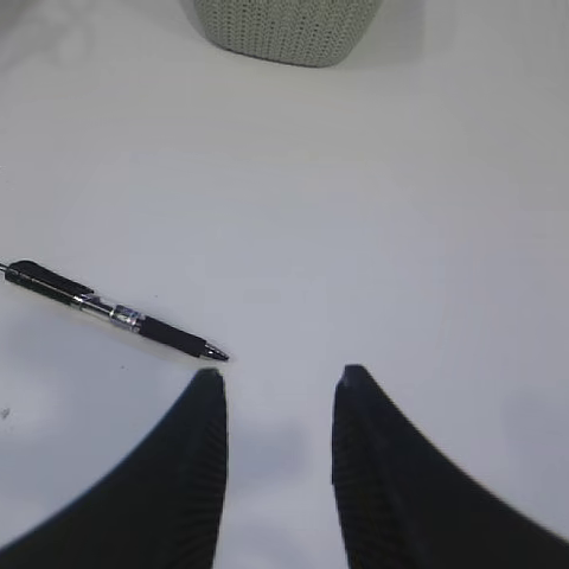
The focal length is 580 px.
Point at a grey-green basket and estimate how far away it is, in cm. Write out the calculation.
Position in the image: (298, 32)
Edges: (206, 33), (363, 33)
Apparent size = 363 - 206 = 157 px
Real size ≈ 11.9 cm
Distance from the camera = focal length * real size / apparent size = 580 * 11.9 / 157 = 44.0 cm
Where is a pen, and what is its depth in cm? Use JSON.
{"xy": [29, 275], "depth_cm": 33.9}
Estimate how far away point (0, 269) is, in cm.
34.4
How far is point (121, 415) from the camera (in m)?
0.32
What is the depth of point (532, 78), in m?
0.50
